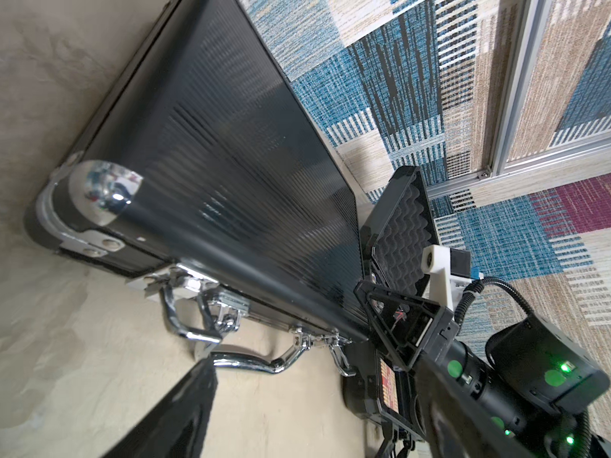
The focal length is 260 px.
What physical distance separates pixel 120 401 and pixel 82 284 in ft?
0.183

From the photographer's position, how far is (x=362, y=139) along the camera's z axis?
24.37 inches

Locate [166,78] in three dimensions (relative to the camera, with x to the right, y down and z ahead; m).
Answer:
(-0.068, -0.070, 0.128)

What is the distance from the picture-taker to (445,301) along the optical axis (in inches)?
10.89

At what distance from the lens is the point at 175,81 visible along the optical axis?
13.1 centimetres

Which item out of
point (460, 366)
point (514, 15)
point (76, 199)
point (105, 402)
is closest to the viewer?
point (76, 199)

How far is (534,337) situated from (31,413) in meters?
0.340

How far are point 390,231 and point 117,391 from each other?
1.556 feet

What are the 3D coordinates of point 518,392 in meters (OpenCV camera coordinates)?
(0.200, 0.143, 0.234)

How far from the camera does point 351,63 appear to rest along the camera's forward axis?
0.457 metres

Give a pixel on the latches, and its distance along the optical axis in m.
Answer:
[185,281], 0.122 m

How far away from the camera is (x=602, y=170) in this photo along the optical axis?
65.7 centimetres

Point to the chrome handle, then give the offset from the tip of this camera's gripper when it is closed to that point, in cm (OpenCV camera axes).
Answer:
(240,363), offset (-5.2, 4.4, 9.6)

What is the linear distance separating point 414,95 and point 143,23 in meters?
0.494

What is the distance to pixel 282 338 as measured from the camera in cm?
25.4

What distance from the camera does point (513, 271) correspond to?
688 mm

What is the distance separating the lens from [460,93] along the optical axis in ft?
1.700

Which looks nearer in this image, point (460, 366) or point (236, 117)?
point (236, 117)

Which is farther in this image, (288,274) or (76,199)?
(288,274)
